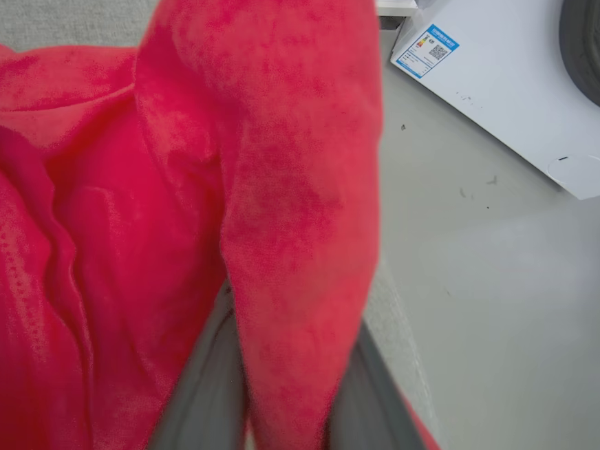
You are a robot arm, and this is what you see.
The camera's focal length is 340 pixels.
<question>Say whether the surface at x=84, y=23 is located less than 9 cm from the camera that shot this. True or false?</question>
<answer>False.</answer>
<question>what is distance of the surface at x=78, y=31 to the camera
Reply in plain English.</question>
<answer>15 cm, roughly.</answer>
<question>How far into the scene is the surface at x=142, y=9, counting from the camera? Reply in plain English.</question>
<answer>17 cm, roughly.</answer>
